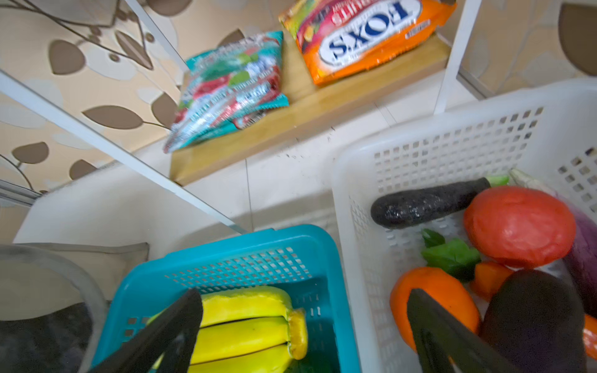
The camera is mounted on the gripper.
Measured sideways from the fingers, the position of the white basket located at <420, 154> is 13 cm right.
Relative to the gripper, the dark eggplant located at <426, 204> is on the right.
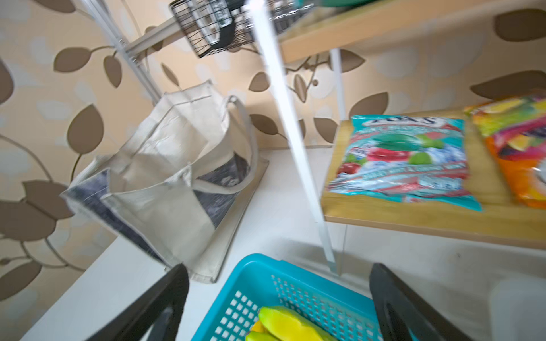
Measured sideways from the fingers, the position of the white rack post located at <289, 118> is 1 cm right.
